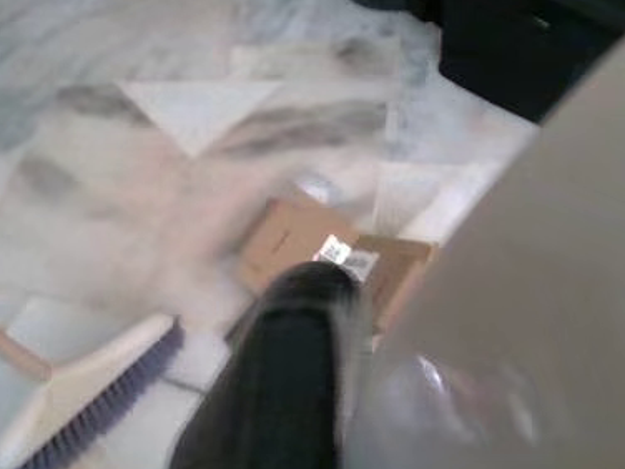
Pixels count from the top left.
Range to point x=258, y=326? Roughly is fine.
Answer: ~8 cm
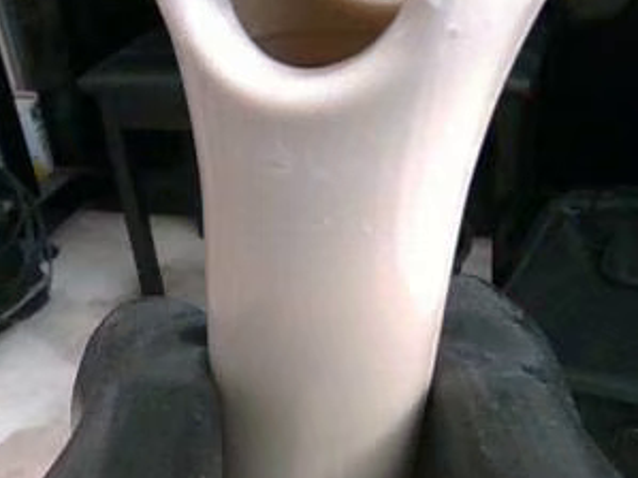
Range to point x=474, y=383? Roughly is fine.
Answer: ~8 cm
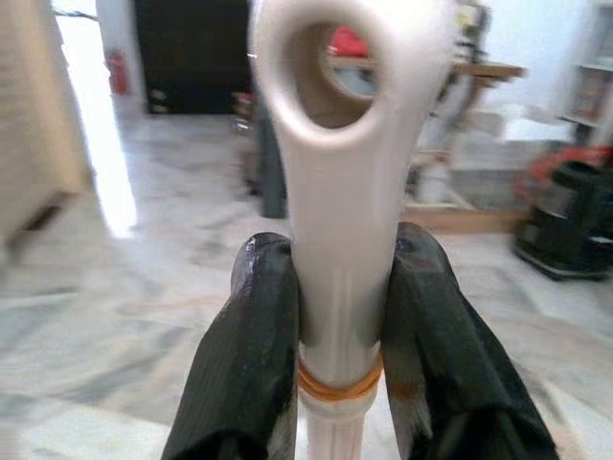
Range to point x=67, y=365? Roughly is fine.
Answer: ~95 cm
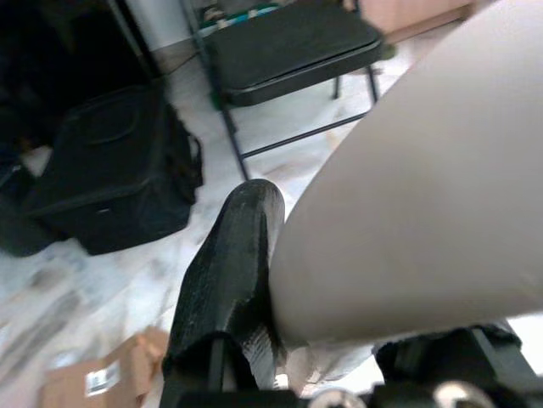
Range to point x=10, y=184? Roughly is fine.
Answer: ~89 cm
